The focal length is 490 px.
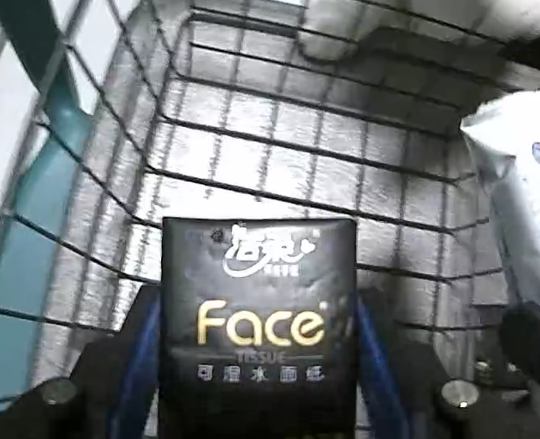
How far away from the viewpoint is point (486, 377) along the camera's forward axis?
0.221 metres

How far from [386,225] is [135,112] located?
13.8 cm

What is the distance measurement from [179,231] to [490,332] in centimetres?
18.5

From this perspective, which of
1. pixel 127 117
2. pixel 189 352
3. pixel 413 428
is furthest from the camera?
pixel 127 117

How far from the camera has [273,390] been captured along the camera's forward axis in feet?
0.364

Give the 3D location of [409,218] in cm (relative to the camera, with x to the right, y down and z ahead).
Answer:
(7.0, 0.0, 24.0)

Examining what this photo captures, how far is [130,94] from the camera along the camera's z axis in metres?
0.241

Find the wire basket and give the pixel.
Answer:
(132, 74)

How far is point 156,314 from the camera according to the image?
110 mm

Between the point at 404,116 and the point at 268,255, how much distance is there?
0.171 m

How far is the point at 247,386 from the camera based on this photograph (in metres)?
0.110

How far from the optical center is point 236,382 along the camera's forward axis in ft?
0.362

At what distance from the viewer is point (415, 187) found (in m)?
0.245

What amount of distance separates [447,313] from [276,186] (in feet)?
0.345

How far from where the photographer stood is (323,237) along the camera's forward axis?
11.5 centimetres

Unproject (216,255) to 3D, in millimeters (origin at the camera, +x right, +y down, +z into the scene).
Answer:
(-12, 8, 113)

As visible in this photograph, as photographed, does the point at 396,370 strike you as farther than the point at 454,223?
No

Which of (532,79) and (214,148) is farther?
(532,79)

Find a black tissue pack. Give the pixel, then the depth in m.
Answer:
(259, 338), 0.112 m
